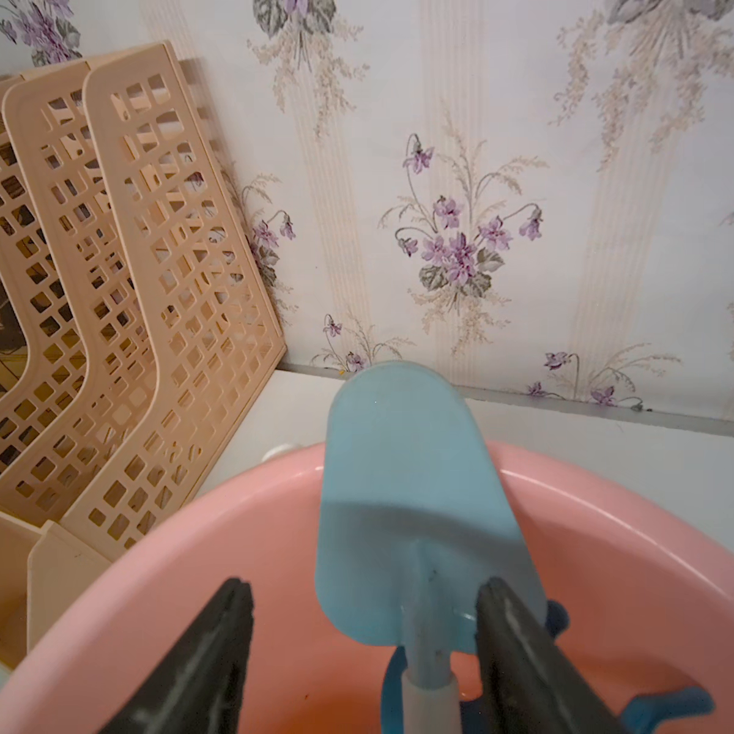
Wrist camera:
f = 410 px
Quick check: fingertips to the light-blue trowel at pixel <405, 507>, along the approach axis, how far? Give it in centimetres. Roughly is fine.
Estimated 4 cm.

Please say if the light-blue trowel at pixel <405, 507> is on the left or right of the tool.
Looks like right.

